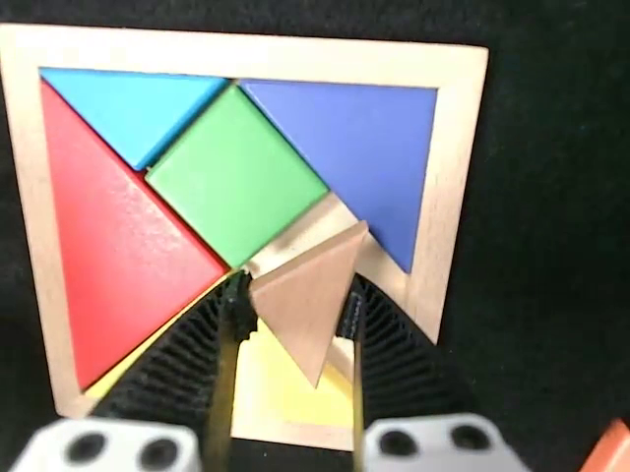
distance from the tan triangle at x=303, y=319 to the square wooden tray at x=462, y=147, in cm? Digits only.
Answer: 6.0
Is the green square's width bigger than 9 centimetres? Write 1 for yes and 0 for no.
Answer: 0
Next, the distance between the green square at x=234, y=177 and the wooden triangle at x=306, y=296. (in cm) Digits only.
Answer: 3.7
